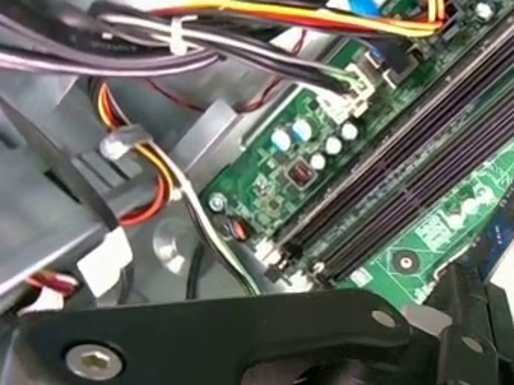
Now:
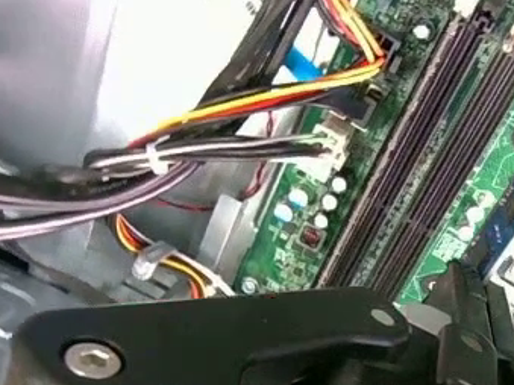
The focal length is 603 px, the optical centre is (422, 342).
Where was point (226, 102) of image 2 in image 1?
[273, 5]
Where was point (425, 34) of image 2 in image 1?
[486, 14]
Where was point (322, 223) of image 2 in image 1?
[317, 164]
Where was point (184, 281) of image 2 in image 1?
[151, 174]
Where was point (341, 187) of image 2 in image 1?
[351, 135]
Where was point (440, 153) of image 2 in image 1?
[458, 136]
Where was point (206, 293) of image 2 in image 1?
[172, 195]
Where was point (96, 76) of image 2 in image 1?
out of view
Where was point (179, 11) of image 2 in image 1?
out of view
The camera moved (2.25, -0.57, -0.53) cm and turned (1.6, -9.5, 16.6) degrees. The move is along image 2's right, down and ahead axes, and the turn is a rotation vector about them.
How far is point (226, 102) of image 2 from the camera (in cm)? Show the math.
In image 1: (273, 5)
Lens distortion: small
Without the rotation = (273, 5) rotated by (-1.6, 9.5, -16.6) degrees = (294, 78)
Shift in x = 294 - 226 = 68 px
Pixels from centre = 294 - 422 = -128 px
Depth = (focal length × move right - pixels from centre × move ahead) / shift = (603 × 2.25 - (-128) × (-0.53)) / 68 = (1356.75 - 67.84) / 68 = 1288.91 / 68 = 19.0 cm
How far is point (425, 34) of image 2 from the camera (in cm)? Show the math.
In image 1: (486, 14)
Lens distortion: small
Without the rotation = (486, 14) rotated by (-1.6, 9.5, -16.6) degrees = (491, 11)
Shift in x = 491 - 425 = 66 px
Pixels from centre = 491 - 422 = 69 px
Depth = (focal length × move right - pixels from centre × move ahead) / shift = (603 × 2.25 - 69 × (-0.53)) / 66 = (1356.75 - (-36.57)) / 66 = 1393.32 / 66 = 21.1 cm
